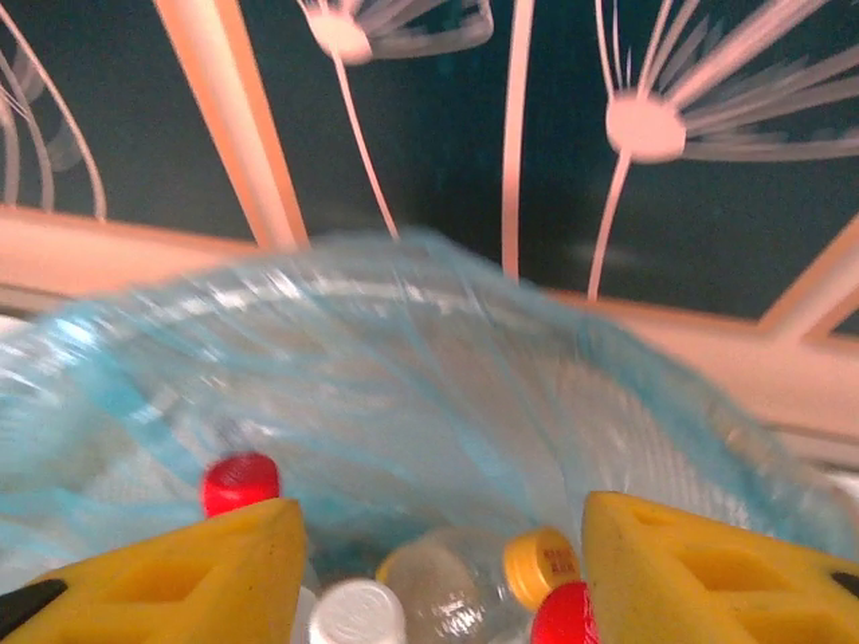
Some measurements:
**Checking: how far is the red cap @ column 242, row 480 from my camera right now? No need to be exact.**
0.20m

**sideways and vertical correction to aim the gripper at the yellow cap @ column 541, row 561? No need to be exact.**
Right by 0.04m, then down by 0.10m

**Would the tool's pointing direction hit within 0.05m of the red cap @ column 242, row 480?**
No

**How far in front of the tool tip does the yellow cap @ column 541, row 561 sit along the tool axis, ignoring sideways offset? No need to be exact.**
0.08m

